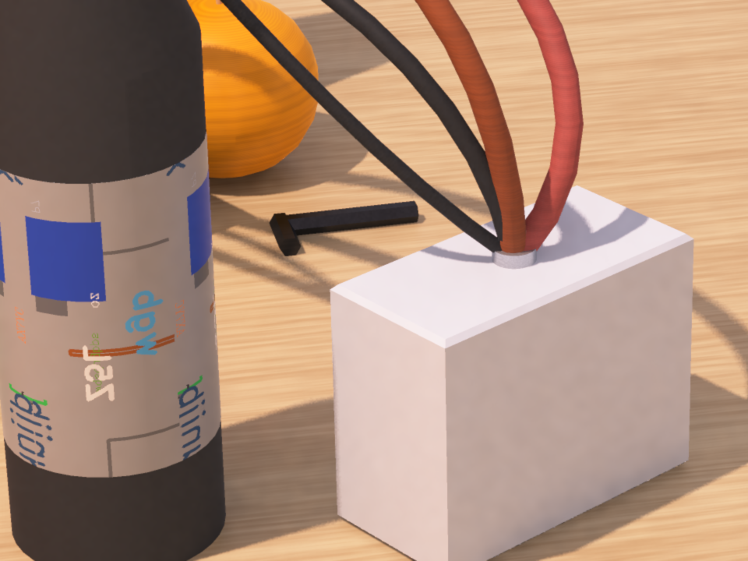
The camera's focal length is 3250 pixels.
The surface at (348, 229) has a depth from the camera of 1357mm.
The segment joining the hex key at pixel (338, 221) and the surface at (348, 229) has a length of 7mm.
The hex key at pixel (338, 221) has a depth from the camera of 1352mm.
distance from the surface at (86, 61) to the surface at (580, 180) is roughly 403mm
